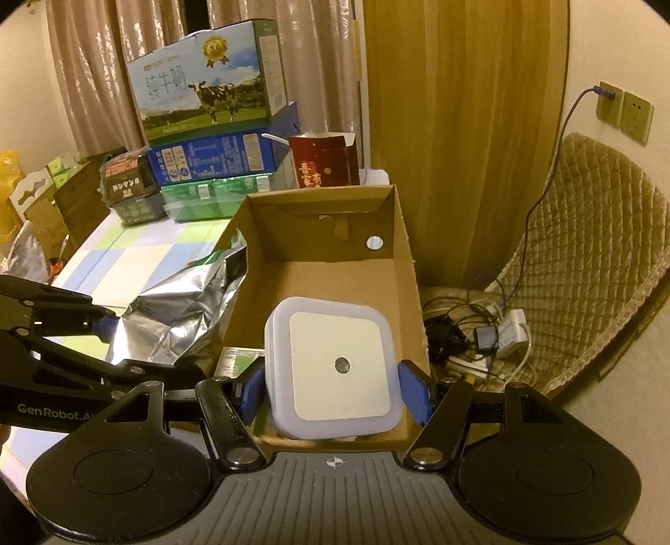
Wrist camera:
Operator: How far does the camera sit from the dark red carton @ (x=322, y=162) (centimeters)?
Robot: The camera is 48.4 centimeters from the dark red carton @ (x=322, y=162).
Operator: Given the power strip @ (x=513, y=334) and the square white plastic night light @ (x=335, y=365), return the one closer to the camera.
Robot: The square white plastic night light, I think.
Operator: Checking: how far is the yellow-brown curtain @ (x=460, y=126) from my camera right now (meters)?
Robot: Around 0.612 meters.
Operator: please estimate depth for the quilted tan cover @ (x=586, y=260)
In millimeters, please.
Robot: It's about 464 millimeters away.
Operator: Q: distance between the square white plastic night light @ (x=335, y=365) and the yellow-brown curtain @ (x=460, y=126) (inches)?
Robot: ~27.6 inches
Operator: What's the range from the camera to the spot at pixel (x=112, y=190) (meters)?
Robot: 0.566 meters or so.
